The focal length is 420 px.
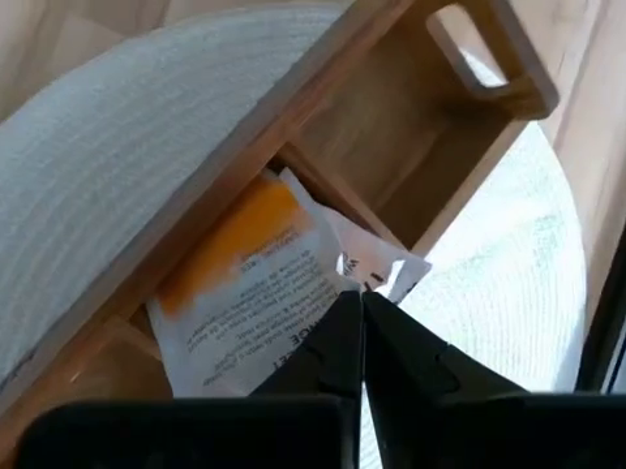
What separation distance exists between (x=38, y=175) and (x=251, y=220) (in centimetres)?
8.2

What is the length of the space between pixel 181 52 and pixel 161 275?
3.55 inches

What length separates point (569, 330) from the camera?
285 mm

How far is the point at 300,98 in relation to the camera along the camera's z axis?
0.451 ft

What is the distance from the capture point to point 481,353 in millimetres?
255

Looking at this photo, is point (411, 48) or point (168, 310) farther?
point (411, 48)

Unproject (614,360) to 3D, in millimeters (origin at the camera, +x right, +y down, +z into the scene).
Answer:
(211, 88, 286)

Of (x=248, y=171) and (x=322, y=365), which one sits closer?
(x=322, y=365)

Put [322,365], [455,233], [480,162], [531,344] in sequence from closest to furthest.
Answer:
[322,365] < [480,162] < [455,233] < [531,344]

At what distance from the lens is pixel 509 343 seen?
263 mm

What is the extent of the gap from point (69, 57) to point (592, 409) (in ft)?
0.585

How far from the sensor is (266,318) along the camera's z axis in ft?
0.399

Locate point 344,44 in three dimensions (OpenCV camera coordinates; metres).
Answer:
(0.011, -0.064, 0.142)

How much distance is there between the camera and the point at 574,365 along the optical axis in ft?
0.960

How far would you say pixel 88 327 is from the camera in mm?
123

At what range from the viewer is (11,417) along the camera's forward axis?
0.399 feet

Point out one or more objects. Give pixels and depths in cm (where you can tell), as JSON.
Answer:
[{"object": "tray", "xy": [331, 97]}, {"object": "white-and-orange sachet", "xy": [247, 279], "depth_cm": 12.7}]

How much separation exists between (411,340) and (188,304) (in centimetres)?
7.8
